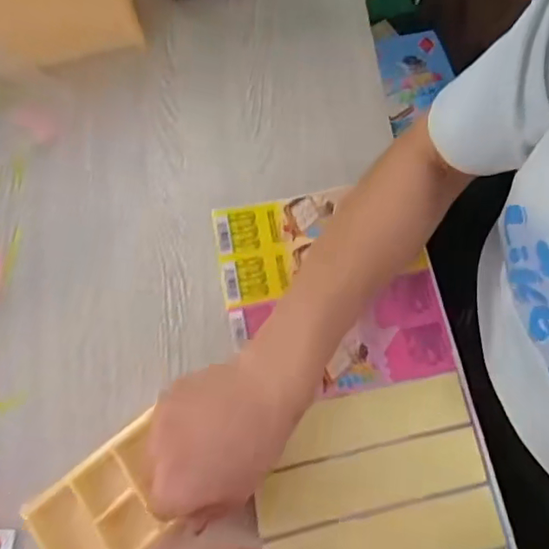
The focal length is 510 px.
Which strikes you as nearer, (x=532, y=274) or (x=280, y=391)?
(x=532, y=274)

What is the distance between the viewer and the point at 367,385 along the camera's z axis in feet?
1.375

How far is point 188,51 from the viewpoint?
1.531ft

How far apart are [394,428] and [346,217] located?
168 millimetres

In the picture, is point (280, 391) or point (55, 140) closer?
point (280, 391)

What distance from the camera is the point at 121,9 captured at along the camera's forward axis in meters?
0.425

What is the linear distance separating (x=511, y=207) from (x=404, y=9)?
3.890 feet

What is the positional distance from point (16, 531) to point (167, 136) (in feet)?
1.039

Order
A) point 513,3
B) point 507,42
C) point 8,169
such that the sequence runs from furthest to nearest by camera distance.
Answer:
point 513,3, point 8,169, point 507,42

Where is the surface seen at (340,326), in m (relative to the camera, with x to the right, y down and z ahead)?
(0.046, 0.033, 0.361)

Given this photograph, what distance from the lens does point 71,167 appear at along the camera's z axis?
451 mm

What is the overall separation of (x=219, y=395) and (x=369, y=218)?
0.154 metres

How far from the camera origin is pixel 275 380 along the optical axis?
34.2cm

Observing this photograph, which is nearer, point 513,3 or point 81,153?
point 81,153

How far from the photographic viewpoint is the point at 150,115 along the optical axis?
467 millimetres

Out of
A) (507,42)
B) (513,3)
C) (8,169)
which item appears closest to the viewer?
(507,42)

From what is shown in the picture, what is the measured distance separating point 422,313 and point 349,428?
105mm

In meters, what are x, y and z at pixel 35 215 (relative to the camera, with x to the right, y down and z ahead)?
(-0.203, -0.053, 0.448)

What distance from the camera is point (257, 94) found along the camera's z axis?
0.476 meters

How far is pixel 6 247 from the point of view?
44.3cm

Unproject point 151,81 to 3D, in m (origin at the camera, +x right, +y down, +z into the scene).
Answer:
(-0.117, -0.185, 0.470)

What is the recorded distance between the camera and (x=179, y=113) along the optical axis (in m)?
0.466

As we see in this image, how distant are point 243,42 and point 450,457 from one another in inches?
16.00
